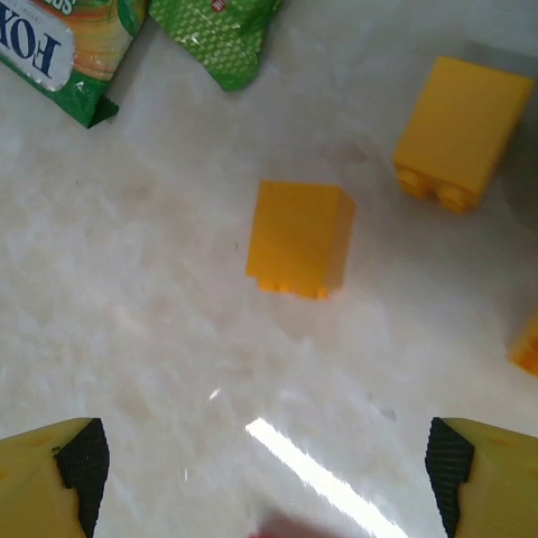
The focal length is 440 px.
Pushing the orange lego at (471, 105) from its left side in the image, would it travel toward the edge or the middle of the photo? Return JSON.
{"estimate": "the edge"}
Of the two upright gridlines in a rule-of-thirds overlay, which one, left or right, is closer to the orange lego at (471, 105)? Return JSON.
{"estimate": "right"}
